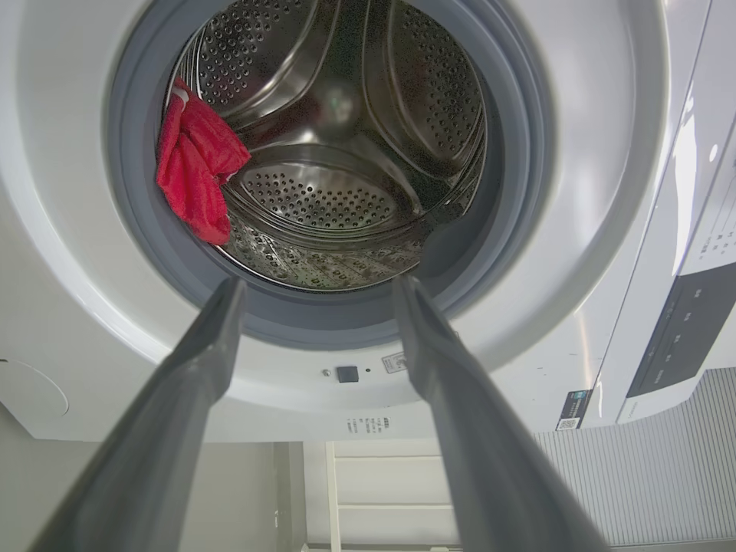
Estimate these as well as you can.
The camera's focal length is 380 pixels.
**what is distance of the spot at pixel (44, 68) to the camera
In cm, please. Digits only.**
24.4

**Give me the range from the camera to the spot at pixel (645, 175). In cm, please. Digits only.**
28.8

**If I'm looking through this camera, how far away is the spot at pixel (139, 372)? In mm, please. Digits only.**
386

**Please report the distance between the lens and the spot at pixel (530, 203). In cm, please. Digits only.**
31.3

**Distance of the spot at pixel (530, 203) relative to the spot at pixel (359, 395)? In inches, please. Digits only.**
10.4

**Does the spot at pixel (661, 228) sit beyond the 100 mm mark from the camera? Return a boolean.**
true

